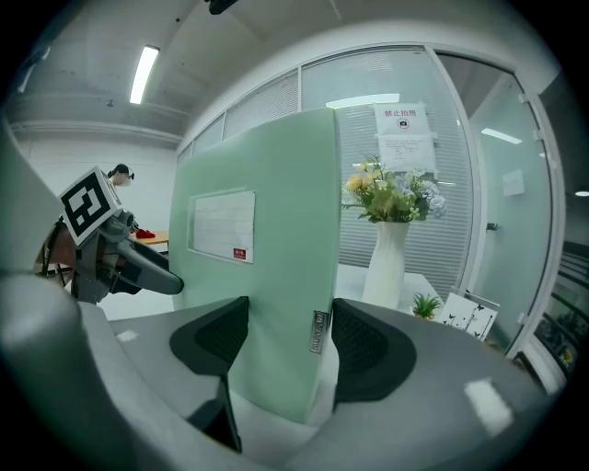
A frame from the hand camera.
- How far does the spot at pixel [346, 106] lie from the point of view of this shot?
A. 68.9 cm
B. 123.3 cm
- A. 68.9 cm
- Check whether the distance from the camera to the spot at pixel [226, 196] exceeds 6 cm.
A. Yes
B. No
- A. Yes
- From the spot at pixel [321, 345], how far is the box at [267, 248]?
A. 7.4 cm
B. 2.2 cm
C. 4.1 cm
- A. 7.4 cm
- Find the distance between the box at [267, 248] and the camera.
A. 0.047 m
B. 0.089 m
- B. 0.089 m
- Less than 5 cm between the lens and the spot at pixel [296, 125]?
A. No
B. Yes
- A. No
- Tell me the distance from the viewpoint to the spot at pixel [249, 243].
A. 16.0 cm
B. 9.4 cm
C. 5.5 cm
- B. 9.4 cm
